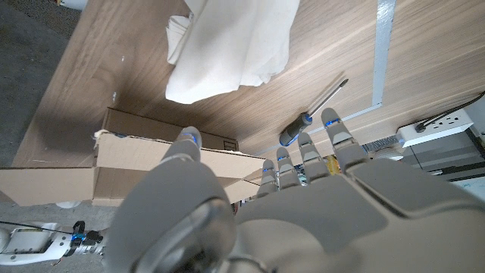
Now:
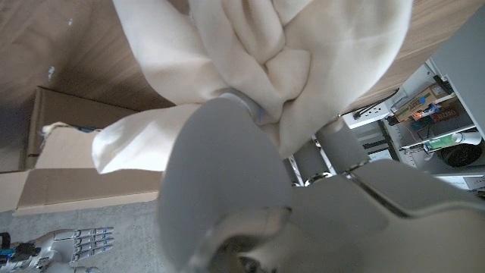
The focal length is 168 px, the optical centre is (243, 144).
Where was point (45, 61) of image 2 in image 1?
[111, 89]
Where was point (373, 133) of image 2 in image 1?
[463, 154]
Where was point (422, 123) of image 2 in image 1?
out of view
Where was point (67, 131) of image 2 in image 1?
[110, 136]
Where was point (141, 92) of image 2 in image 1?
[176, 109]
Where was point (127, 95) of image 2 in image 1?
[166, 111]
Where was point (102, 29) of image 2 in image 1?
[143, 61]
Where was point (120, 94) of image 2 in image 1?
[161, 111]
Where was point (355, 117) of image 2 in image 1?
[418, 129]
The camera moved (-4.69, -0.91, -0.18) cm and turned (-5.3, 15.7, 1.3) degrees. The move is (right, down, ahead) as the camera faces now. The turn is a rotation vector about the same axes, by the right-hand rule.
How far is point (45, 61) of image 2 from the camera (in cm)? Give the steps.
Same point in image 1: (111, 89)
Lens distortion: small, but non-square pixels can throw off triangulation
Estimated depth ≈ 18.6 cm
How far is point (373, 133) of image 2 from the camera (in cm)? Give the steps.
Same point in image 1: (463, 154)
Lens distortion: small
With the camera's turn undone = (463, 154) rotated by (5.3, -15.7, -1.3) degrees = (369, 134)
Shift in x = 369 − 373 = -4 px, too small to triangulate
Estimated depth ≈ 209.5 cm
